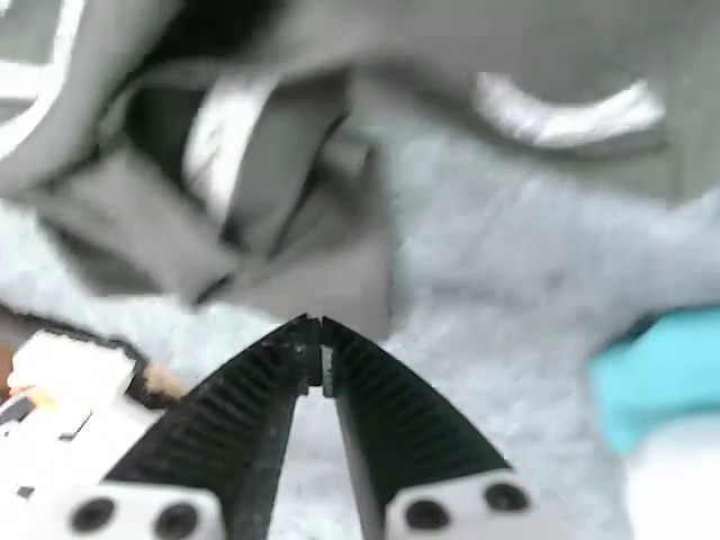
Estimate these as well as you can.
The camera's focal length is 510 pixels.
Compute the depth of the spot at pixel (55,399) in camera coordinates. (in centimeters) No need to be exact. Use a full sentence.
The spot at pixel (55,399) lies at roughly 24 cm from the camera.
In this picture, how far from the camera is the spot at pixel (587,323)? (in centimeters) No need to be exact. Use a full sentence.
The spot at pixel (587,323) is at a depth of 13 cm.
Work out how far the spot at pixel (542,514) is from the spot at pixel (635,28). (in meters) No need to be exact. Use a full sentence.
Between the spot at pixel (542,514) and the spot at pixel (635,28), the distance is 0.08 m.
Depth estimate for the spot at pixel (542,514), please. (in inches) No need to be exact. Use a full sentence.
The camera is separated from the spot at pixel (542,514) by 3 in.
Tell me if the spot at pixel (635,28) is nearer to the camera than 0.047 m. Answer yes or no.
no
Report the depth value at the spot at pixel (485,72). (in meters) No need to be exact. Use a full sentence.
The spot at pixel (485,72) lies at roughly 0.10 m from the camera.
